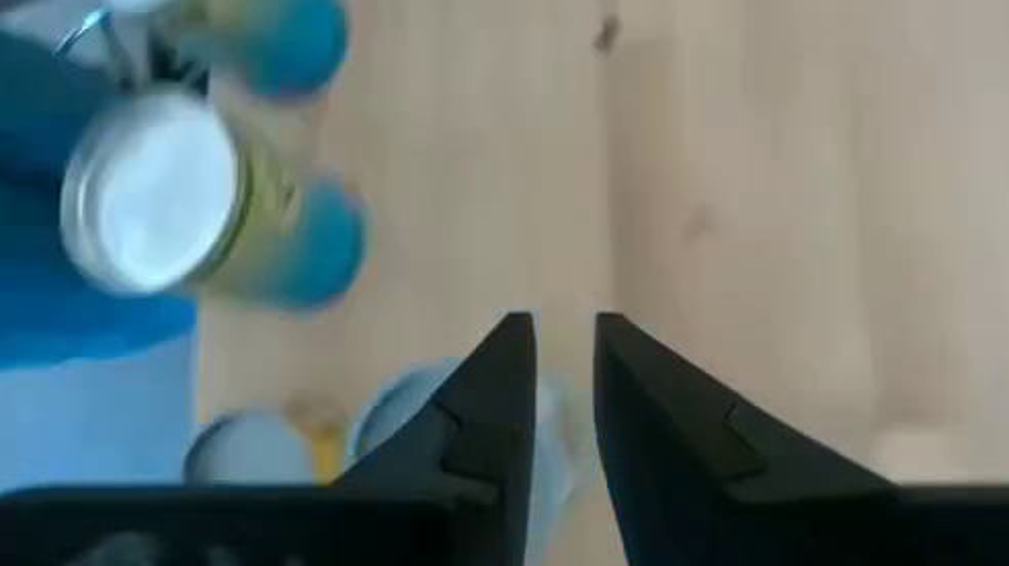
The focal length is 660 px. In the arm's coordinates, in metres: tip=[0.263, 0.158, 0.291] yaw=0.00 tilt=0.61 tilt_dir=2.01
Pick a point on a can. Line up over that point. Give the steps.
Can: pixel (195, 216)
Going straight down, the gripper lands at: (669, 350)
Offset right in the picture: about -0.129 m
Offset up in the picture: about 0.040 m
Picture right, in the arm's axes = (cos(yaw), sin(yaw)) = (cos(0.00), sin(0.00)) = (1.000, 0.000)
Picture up, in the arm's axes = (-sin(yaw), cos(yaw)) = (0.000, 1.000)
Move = offset right * picture right + offset up * picture up = -0.129 * (1.000, 0.000) + 0.040 * (0.000, 1.000) = (-0.129, 0.040) m
Target = tip + move = (0.263, 0.158) + (-0.129, 0.040) = (0.134, 0.198) m
Distance to move = sqrt((-0.129)^2 + 0.040^2) = 0.135 m
Lined up before the move (within 0.02 m)? 0.135 >= 0.02, so no
